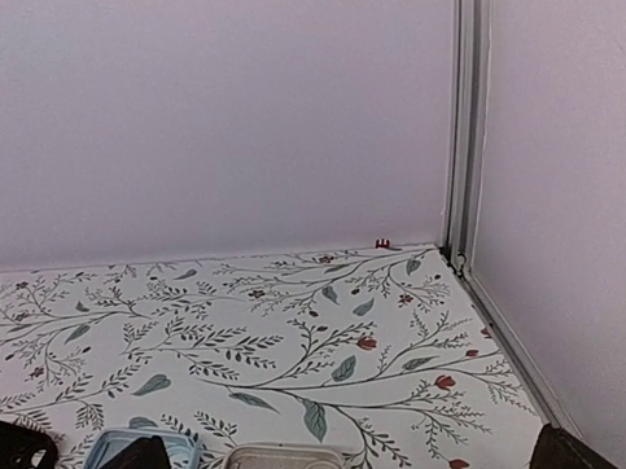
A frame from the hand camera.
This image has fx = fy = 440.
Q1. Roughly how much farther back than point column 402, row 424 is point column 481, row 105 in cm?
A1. 16.6

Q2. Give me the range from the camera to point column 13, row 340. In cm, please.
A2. 35.9

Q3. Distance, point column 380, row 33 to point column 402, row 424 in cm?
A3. 37.2

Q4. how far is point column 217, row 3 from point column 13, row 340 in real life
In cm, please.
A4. 39.1

